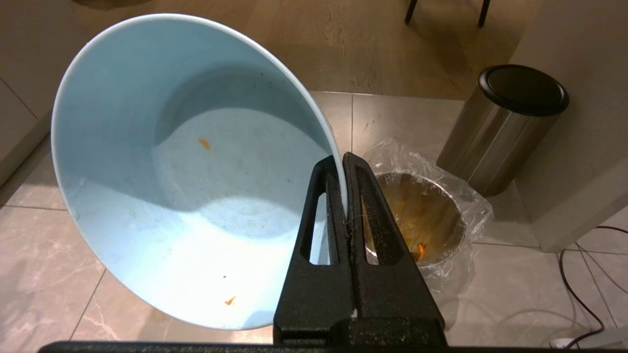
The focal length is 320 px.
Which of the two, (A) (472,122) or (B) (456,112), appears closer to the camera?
(A) (472,122)

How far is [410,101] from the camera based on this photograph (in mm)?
1232

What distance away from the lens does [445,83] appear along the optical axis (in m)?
1.33

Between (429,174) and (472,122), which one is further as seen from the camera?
(472,122)

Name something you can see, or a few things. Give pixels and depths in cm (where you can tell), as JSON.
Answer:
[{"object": "scraps", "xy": [421, 249]}, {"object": "light-blue dish", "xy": [186, 172]}, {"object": "trash bin", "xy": [427, 216], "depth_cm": 61.9}]

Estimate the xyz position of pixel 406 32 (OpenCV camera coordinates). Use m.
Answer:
(0.471, -0.752, 1.625)

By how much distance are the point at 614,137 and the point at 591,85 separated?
143 millimetres

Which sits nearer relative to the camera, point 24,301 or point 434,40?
point 24,301

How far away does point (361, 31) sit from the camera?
1.61 metres

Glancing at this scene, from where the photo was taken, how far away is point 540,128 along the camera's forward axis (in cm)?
74.3

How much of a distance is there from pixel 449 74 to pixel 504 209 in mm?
716

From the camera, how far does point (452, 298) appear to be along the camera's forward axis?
2.429 feet

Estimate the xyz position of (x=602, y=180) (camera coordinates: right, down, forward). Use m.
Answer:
(0.607, 0.005, 0.663)

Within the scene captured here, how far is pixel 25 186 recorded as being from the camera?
92.8 cm

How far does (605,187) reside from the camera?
2.147 ft

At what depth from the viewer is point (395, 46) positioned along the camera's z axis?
4.999 ft

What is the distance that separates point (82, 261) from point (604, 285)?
1299 mm

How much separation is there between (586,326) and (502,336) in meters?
0.20
